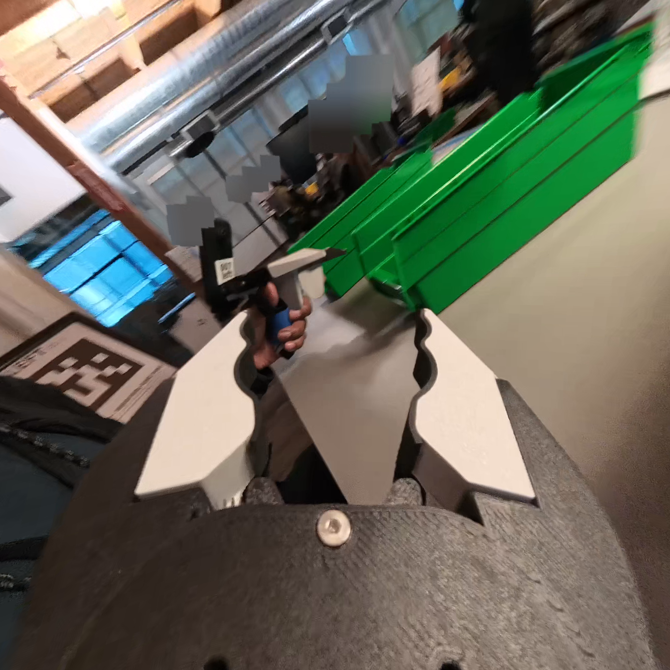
From where the picture was taken, the square code marker near column 87, row 370 is about 61.0 centimetres away.
The distance from the camera to the green bins near column 507, row 217 is 26.3 centimetres.
The distance between the lens and the surface at column 615, row 417 is 15.0 centimetres.
Given the surface at column 496, row 320 and the surface at column 158, row 27, the farther one from the lens is the surface at column 158, row 27.
The depth of the surface at column 97, row 214 is 464.6 centimetres.
Relative to the camera, the surface at column 299, row 5 sits at a depth of 414.6 centimetres.
